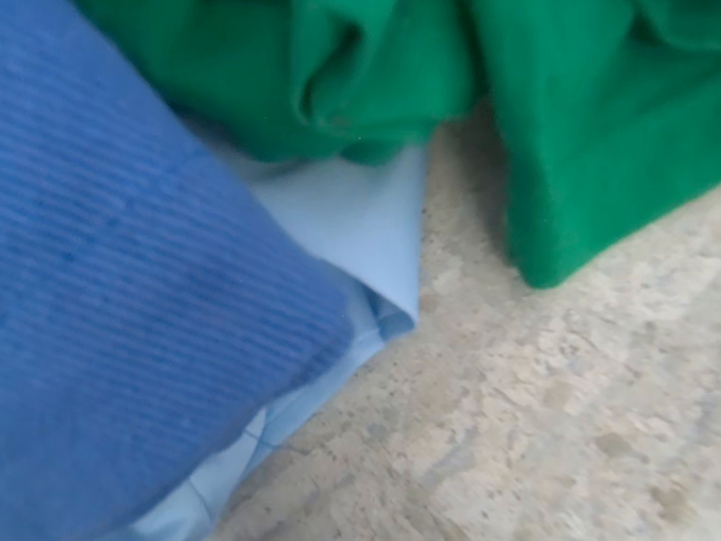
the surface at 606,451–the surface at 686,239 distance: 47 millimetres
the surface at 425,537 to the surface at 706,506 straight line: 55 millimetres
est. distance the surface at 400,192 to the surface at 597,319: 51 millimetres
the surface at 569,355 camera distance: 112 millimetres
